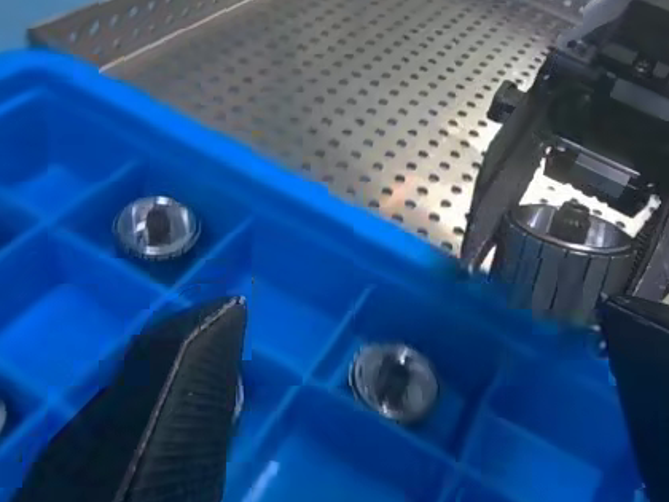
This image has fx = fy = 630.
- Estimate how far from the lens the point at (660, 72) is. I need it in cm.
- 18.8 cm
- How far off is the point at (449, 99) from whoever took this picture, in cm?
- 42.2 cm
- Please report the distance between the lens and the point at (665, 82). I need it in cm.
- 18.7 cm
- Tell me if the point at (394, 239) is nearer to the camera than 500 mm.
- Yes
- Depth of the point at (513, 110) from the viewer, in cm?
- 20.6 cm
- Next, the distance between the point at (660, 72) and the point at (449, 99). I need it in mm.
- 240 mm
